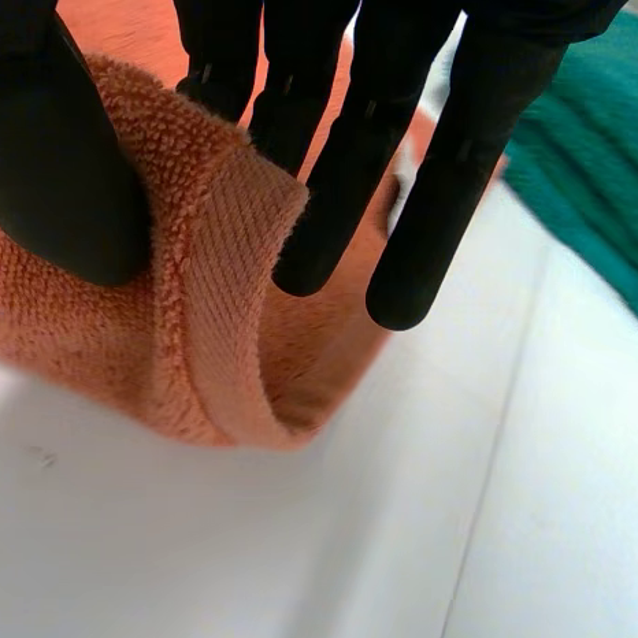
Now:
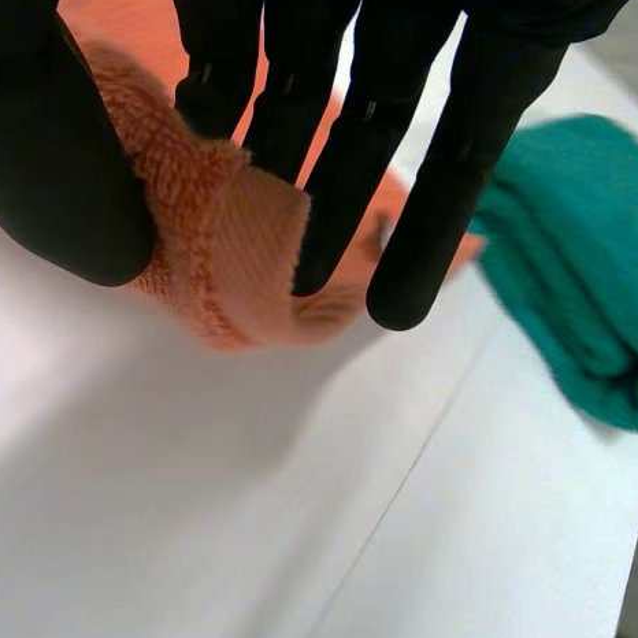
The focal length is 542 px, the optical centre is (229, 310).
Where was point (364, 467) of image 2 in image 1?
[435, 466]
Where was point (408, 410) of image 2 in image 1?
[472, 376]
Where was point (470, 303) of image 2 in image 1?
[511, 230]
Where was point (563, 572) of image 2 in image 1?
out of view
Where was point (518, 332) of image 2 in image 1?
[574, 257]
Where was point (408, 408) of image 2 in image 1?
[472, 375]
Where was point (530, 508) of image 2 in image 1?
out of view
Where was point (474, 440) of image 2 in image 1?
[561, 401]
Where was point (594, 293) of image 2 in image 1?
out of view
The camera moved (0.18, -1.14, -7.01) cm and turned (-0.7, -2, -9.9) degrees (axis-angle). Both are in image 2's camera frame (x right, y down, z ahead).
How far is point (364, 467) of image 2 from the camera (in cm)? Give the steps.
In image 1: (435, 466)
Lens distortion: small
With the camera's turn undone = (435, 466) rotated by (0.7, 2, 9.9) degrees = (426, 496)
Shift in x = 426 − 364 = 62 px
Pixels from centre = 426 − 229 = 197 px
Depth = (focal length × move right − pixels from centre × move ahead) / shift = (542 × 0.18 − 197 × (-7.01)) / 62 = (97.56 − (-1380.97)) / 62 = 1478.53 / 62 = 23.8 cm
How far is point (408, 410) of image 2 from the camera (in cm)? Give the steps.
In image 1: (472, 376)
Lens distortion: small
With the camera's turn undone = (472, 376) rotated by (0.7, 2, 9.9) degrees = (480, 413)
Shift in x = 480 − 408 = 72 px
Pixels from centre = 480 − 229 = 251 px
Depth = (focal length × move right − pixels from centre × move ahead) / shift = (542 × 0.18 − 251 × (-7.01)) / 72 = (97.56 − (-1759.51)) / 72 = 1857.07 / 72 = 25.8 cm
